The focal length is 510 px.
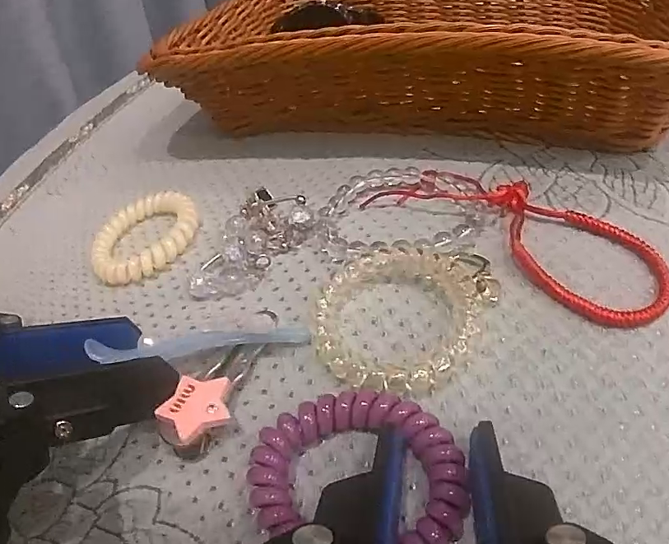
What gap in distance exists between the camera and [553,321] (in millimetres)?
141

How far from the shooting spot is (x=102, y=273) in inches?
8.05

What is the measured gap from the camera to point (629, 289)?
0.468ft

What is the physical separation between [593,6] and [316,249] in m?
0.260

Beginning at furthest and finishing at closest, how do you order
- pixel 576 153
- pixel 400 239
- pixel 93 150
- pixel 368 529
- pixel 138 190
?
pixel 93 150
pixel 138 190
pixel 576 153
pixel 400 239
pixel 368 529

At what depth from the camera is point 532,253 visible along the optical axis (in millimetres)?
163

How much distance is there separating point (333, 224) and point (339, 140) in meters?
0.071

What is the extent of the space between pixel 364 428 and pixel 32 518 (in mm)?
117

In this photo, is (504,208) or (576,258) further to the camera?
(504,208)

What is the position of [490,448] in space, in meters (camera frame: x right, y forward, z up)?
(0.033, 0.101, -0.038)

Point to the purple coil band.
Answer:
(358,469)

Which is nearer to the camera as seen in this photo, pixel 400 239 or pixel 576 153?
pixel 400 239

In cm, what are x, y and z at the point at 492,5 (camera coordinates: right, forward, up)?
(9.9, 30.2, 18.6)

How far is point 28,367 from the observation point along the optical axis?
0.142 m

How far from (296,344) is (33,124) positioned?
571 mm

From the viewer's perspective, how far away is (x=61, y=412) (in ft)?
0.363

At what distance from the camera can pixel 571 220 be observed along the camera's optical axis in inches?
6.61

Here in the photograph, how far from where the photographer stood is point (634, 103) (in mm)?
174
